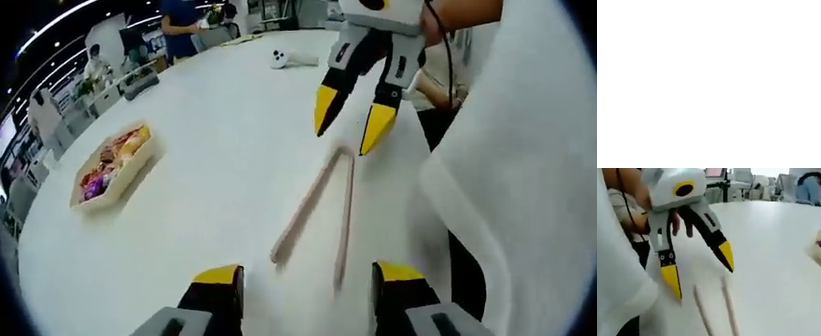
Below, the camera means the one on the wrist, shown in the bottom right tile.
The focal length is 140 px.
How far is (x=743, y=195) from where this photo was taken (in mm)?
4328

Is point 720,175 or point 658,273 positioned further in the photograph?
point 720,175

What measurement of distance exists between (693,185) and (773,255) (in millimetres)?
209

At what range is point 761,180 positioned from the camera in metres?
4.286

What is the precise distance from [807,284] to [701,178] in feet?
0.755

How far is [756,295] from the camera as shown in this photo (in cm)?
19.0

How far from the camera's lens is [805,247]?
297 millimetres

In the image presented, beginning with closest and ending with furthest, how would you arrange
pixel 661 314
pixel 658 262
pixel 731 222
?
pixel 661 314 < pixel 658 262 < pixel 731 222

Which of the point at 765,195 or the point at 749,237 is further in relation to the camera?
the point at 765,195

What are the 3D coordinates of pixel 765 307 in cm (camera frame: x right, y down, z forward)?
(7.6, 7.4, 17.0)

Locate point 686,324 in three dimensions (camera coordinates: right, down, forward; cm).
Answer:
(-3.1, 9.0, 16.4)

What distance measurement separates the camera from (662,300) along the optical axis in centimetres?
20.3

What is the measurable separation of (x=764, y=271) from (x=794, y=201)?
1870mm

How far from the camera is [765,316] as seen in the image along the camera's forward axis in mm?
157

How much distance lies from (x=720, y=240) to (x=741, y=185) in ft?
7.028

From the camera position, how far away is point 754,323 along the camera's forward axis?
0.152 m

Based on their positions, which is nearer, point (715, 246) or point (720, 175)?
point (715, 246)

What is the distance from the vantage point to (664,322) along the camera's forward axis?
168mm

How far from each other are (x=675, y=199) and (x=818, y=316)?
254 millimetres

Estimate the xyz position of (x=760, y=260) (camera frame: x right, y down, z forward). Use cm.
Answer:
(9.9, 1.5, 26.1)

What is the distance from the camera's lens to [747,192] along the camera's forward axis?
171.80 inches

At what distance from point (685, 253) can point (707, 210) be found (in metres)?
0.124

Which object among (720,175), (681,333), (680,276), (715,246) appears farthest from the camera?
(720,175)
